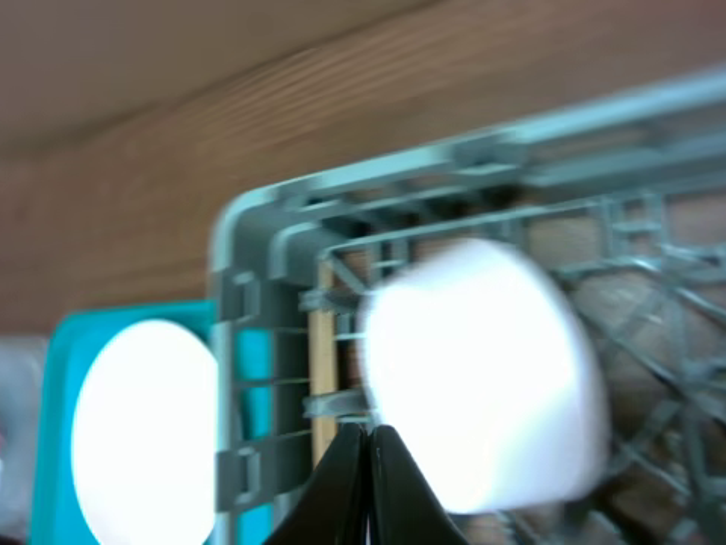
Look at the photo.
[INFO] range to the point at column 632, row 123: 7.5 inches
[INFO] est. distance the point at column 575, row 350 to the point at column 632, row 123: 3.6 inches
[INFO] distance camera to the point at column 575, row 350: 7.1 inches
[INFO] viewer distance to the point at column 121, row 109: 20.1 inches
[INFO] front-most of the point at column 605, row 298, the point at column 126, row 226: The point at column 605, row 298
[INFO] the point at column 126, row 283 depth estimate: 18.5 inches
